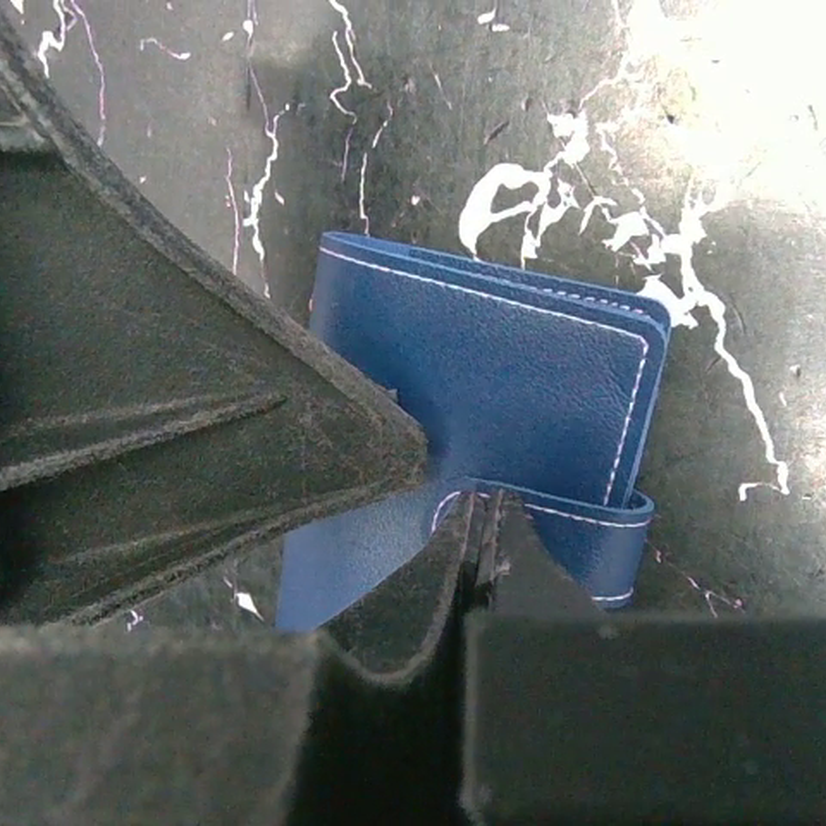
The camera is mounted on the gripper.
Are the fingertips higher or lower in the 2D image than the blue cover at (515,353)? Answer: lower
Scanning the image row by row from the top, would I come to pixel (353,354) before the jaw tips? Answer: yes
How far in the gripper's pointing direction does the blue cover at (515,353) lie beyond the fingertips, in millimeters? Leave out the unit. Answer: 19
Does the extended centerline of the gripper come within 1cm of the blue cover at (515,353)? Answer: no
